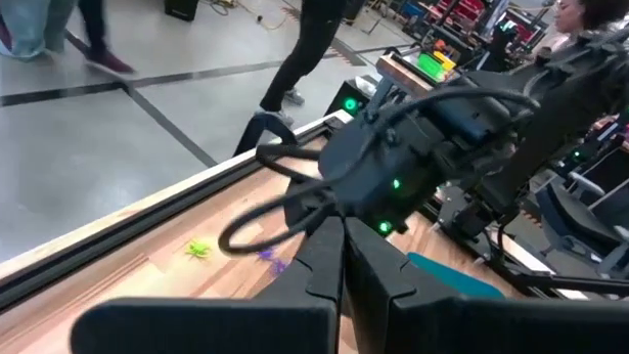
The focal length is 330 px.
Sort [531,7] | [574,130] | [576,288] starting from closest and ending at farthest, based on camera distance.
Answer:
[574,130]
[576,288]
[531,7]

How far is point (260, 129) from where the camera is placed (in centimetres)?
62.8

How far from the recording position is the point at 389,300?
6.2cm

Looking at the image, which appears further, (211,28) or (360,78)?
(211,28)

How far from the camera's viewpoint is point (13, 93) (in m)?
1.55

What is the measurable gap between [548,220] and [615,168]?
1.51m

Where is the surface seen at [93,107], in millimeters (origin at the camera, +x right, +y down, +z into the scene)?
(-1163, -364, 1728)

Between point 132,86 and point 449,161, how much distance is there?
7.273ft

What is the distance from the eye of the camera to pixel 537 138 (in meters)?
0.48

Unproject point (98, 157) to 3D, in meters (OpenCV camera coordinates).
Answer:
(-0.994, -0.092, 1.513)

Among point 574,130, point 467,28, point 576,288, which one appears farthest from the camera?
point 467,28

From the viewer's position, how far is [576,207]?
2.19 m

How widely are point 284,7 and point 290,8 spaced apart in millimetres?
121

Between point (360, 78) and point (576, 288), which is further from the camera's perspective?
point (360, 78)

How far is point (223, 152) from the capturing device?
1.96 meters

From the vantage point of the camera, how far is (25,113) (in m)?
1.50

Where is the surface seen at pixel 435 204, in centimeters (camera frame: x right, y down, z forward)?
(26.8, 6.0, 73.5)

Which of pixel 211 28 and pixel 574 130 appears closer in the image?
pixel 574 130

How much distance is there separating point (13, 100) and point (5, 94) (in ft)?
0.17

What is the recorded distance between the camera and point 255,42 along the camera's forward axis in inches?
138.64

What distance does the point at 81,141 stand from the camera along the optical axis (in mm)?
1530

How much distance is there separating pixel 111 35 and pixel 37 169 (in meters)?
1.45

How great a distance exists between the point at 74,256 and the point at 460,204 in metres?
0.71
